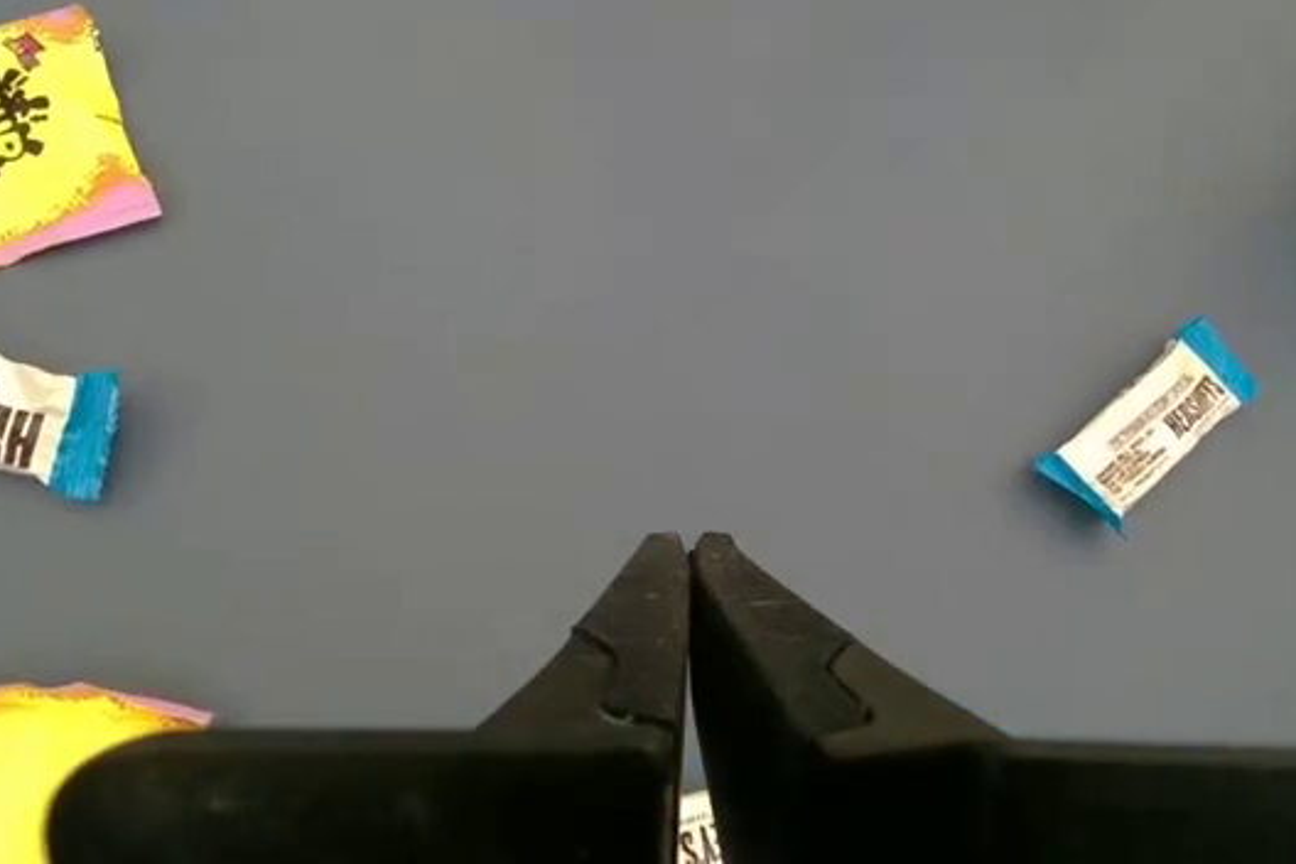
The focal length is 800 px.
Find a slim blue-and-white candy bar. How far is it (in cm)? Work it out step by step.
Position in the image: (1194, 386)
Edge pixels: (1123, 395), (1179, 457)
Span in pixels = sqrt((1179 - 1123)^2 + (457 - 395)^2) = 84 px
Real span: about 2.6 cm
Depth = focal length * real span / span in pixels = 800 * 2.6 / 84 = 24.8 cm
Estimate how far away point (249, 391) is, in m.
0.220
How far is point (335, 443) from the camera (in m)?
0.219
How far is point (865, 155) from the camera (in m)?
0.289
